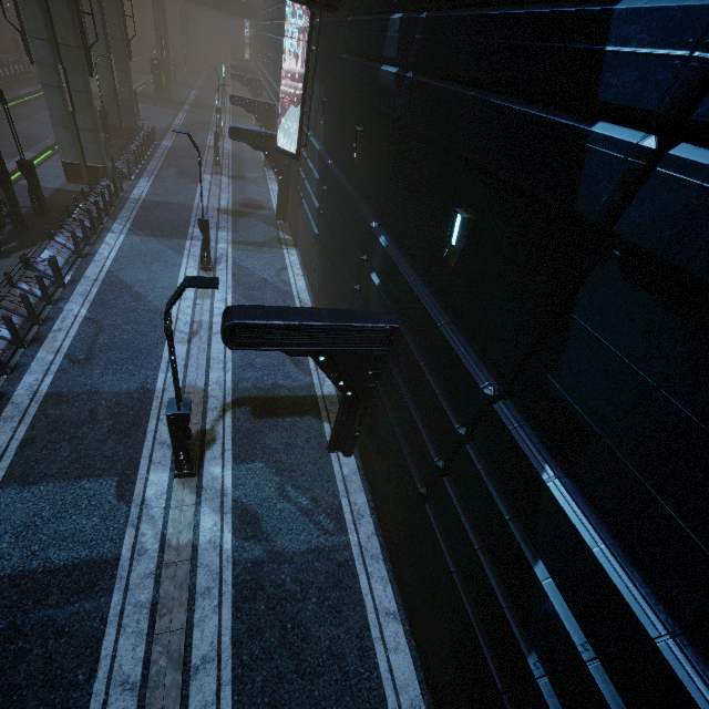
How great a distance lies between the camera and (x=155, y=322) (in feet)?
43.8

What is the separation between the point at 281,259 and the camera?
1934cm

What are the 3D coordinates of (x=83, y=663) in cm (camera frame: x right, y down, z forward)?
(-480, 547, 628)

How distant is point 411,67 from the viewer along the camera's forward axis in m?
7.34

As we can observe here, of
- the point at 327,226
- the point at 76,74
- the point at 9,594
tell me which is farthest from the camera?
the point at 76,74

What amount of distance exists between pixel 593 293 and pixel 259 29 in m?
61.0

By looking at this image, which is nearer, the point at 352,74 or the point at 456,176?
the point at 456,176

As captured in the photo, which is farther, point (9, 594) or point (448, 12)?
point (9, 594)

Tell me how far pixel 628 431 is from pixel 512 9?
5433 mm

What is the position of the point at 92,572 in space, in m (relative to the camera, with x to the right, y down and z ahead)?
(-5.38, 4.47, 7.28)

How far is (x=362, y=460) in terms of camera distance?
34.4 ft

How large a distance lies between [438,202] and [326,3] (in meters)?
10.6

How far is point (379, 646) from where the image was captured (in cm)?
738

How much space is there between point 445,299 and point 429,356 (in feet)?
3.50

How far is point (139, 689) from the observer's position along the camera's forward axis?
6.21 meters

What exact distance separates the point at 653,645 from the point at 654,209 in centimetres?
376

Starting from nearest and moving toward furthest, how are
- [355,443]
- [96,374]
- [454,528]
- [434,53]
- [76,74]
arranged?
[454,528] → [434,53] → [355,443] → [96,374] → [76,74]

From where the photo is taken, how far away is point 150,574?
748 centimetres

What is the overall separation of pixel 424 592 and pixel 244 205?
24276mm

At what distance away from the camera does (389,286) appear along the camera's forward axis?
8.20m

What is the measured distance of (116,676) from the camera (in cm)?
625

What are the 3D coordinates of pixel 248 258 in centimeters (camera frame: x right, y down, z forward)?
(-556, -504, 1864)

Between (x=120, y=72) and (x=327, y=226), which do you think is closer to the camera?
(x=327, y=226)
